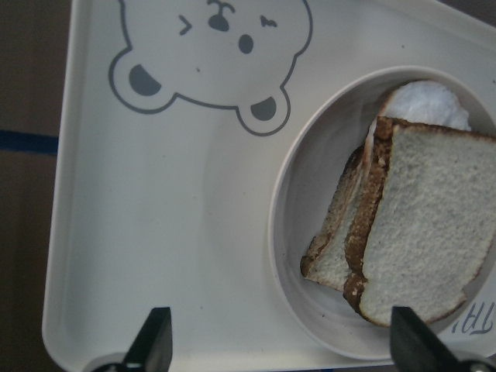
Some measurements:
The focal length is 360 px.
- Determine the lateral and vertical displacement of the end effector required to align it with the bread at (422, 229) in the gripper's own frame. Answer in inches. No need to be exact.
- right by 4 in and up by 1 in
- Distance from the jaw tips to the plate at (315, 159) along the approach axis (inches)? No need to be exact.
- 3 in
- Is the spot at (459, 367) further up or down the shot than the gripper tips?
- down
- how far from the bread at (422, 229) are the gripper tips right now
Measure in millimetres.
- 117 mm
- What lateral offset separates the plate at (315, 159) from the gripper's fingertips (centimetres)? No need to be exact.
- right by 3 cm
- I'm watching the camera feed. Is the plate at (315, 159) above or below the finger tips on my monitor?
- above
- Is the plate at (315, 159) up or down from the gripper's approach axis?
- up
